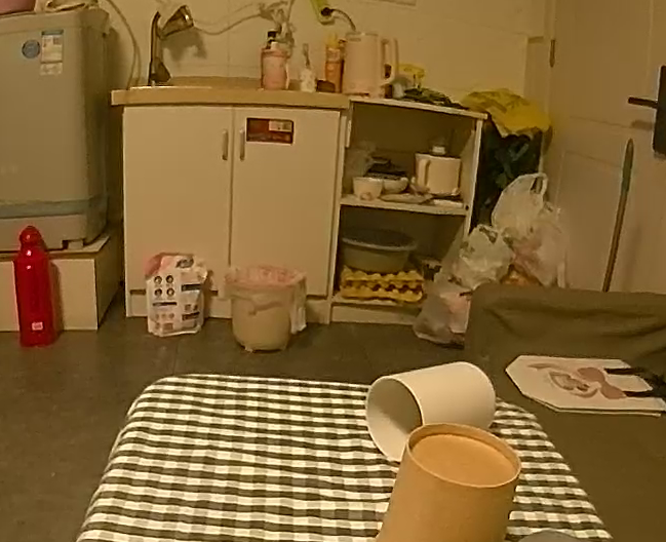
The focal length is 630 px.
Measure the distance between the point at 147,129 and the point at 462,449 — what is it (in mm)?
1823

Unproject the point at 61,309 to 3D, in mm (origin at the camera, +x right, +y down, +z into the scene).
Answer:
(-893, 100, 1963)

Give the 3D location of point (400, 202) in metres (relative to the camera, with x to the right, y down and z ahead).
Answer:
(0.242, -0.248, 2.240)

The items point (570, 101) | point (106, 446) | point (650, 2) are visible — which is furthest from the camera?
point (570, 101)

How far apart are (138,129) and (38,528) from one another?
1338 millimetres

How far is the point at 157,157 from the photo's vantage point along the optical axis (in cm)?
200.7

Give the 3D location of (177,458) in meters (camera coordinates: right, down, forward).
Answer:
(-0.123, 0.147, 0.473)

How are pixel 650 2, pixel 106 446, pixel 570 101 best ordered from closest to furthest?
pixel 106 446
pixel 650 2
pixel 570 101

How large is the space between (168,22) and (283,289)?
1.099 metres

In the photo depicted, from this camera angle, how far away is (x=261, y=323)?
6.301 ft

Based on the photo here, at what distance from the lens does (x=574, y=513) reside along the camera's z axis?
1.514 feet

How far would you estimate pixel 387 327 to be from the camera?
7.446 feet

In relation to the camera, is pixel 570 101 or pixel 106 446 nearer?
pixel 106 446

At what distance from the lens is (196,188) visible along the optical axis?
2.051 metres

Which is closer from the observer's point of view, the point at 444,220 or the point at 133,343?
the point at 133,343

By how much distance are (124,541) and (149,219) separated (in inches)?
70.48

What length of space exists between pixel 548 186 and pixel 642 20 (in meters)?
0.791

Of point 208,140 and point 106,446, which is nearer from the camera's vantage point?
point 106,446

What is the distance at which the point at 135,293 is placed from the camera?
82.72 inches

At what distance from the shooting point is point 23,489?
115.2 centimetres

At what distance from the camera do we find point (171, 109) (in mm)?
1972

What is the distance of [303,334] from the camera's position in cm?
212.8

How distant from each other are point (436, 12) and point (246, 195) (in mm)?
1118
